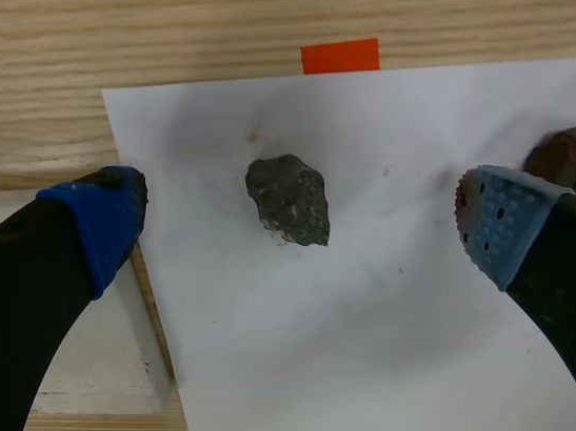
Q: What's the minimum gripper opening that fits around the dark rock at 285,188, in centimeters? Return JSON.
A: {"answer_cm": 1.8}
